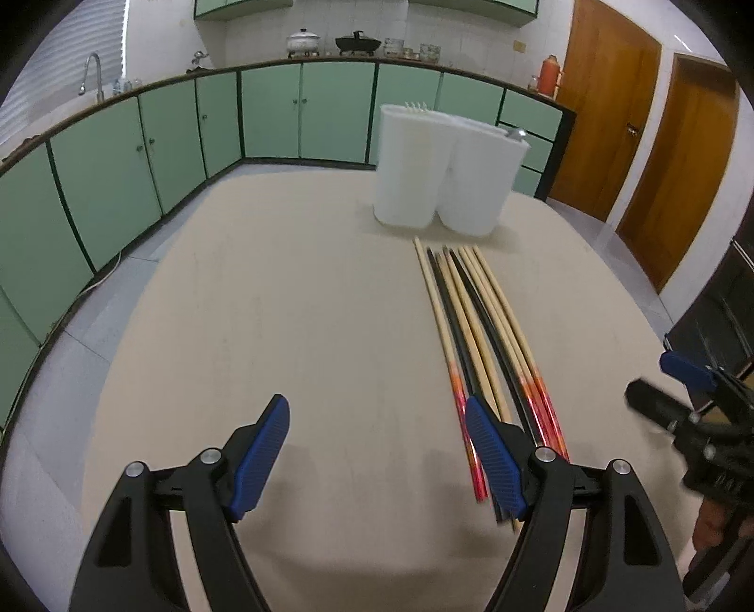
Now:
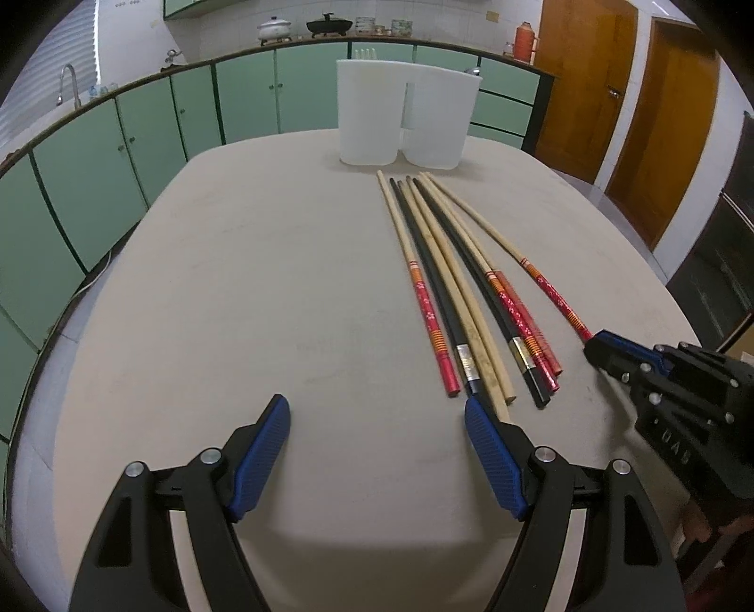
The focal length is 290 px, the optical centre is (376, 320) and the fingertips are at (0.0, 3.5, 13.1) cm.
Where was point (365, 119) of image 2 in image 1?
[406, 179]
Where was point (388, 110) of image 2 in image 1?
[430, 173]
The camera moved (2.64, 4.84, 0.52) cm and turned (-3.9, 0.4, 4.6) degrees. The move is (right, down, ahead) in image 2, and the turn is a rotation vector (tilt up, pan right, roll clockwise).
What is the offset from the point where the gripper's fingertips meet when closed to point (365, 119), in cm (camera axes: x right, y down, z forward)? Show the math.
Same point in image 1: (406, 179)
Lens distortion: too large to triangulate
Estimated depth: about 24.1 cm
Right of the camera: about -1.1 cm
Down from the camera: about -20.2 cm
From the fingertips = (right, down, depth) - fingertips = (-1.1, -20.2, 24.1) - (0.0, 3.5, 13.1) = (-1.1, -23.7, 11.0) cm
If I closed now, would that point be between the fingertips? no
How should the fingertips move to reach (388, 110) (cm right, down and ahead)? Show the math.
Same point in image 1: (430, 173)
Lens distortion: too large to triangulate
Estimated depth: about 23.5 cm
Right of the camera: about 1.2 cm
Down from the camera: about -21.0 cm
From the fingertips = (right, down, depth) - fingertips = (1.2, -21.0, 23.5) - (0.0, 3.5, 13.1) = (1.2, -24.5, 10.4) cm
If I closed now, would that point be between the fingertips? no
